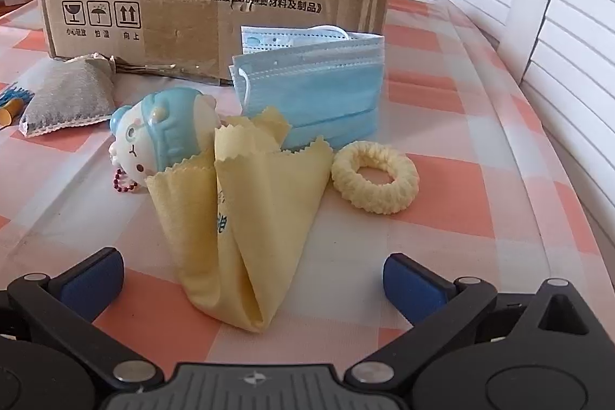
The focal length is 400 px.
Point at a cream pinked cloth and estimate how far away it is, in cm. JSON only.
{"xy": [236, 209], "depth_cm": 13.7}
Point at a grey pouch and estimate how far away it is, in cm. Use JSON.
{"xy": [73, 96], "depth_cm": 22.2}
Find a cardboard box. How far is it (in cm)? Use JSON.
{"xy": [167, 2], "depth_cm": 23.8}
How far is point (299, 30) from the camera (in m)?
0.219
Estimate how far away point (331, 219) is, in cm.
17.5
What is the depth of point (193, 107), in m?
0.166
